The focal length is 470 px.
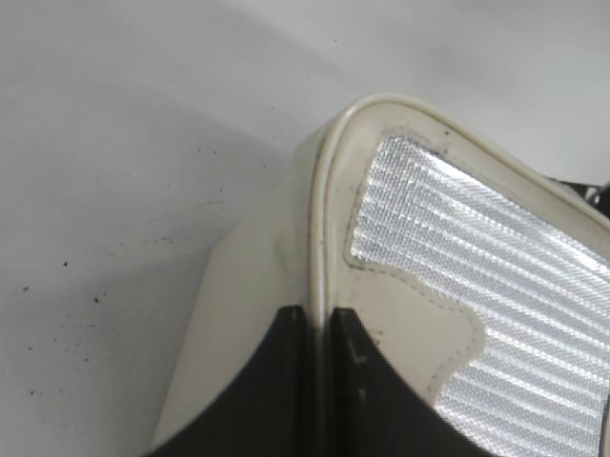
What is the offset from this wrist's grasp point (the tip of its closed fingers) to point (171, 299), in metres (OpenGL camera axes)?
(-0.077, -0.017, -0.143)

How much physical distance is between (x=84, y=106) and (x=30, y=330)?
5.06 inches

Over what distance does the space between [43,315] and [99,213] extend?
0.060 m

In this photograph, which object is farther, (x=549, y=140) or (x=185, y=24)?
(x=549, y=140)

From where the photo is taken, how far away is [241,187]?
295mm

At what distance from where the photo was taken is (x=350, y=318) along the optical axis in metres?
0.109

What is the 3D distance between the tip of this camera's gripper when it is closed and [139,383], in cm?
16.6

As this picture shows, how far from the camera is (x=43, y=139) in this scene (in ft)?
0.871

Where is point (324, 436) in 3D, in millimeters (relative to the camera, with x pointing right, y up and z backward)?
(4, -48, -100)

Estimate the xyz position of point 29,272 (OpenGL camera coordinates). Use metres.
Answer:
(-0.143, -0.031, -0.246)

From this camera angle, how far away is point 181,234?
0.902 feet

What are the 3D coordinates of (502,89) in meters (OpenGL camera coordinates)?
(0.165, 0.103, -0.394)

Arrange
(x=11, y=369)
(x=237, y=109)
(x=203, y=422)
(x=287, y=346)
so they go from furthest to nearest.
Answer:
(x=237, y=109) → (x=11, y=369) → (x=287, y=346) → (x=203, y=422)

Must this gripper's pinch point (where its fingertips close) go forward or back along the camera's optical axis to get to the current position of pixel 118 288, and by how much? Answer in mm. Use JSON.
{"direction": "forward", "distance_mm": 136}

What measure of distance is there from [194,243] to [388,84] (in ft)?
0.621

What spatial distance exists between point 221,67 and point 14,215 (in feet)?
0.499

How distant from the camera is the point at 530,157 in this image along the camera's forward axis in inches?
15.08

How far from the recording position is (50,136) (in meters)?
0.267

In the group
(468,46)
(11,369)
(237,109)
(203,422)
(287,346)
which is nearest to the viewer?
(203,422)

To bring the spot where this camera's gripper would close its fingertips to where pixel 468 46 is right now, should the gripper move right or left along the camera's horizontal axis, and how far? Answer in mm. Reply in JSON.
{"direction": "right", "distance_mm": 134}

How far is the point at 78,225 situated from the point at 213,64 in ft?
0.437

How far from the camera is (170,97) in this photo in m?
0.295

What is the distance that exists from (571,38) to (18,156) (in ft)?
1.513

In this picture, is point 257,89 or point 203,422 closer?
point 203,422

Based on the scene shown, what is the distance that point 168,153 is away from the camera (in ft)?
0.936

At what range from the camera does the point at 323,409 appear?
103 mm

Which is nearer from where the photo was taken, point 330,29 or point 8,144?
point 8,144
